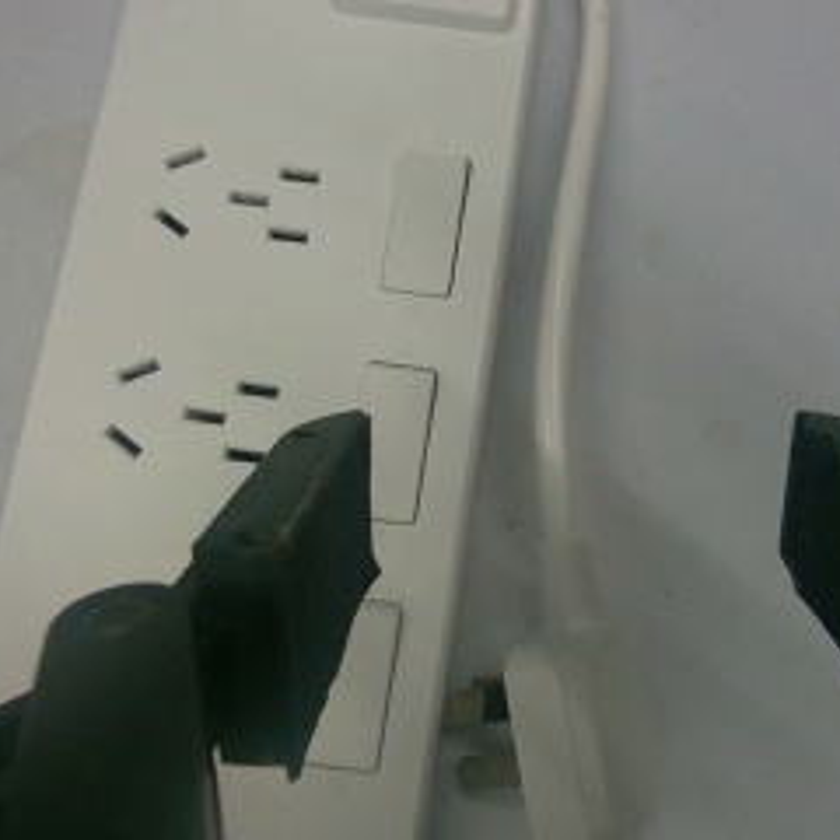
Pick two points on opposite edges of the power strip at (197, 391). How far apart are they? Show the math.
True size ≈ 8.5 cm
Endpoints: (39, 369), (476, 431)
Apparent size = √((476 - 39)² + (431 - 369)²) = 441 px
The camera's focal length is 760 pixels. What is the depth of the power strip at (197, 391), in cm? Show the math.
Depth = focal length · true size / apparent size = 760 · 8.5 / 441 = 14.6 cm
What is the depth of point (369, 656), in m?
0.137
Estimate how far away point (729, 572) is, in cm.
16.3
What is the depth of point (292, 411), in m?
0.144
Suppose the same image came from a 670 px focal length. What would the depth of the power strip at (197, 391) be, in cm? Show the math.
Depth = focal length · true size / apparent size = 670 · 8.5 / 441 = 12.9 cm
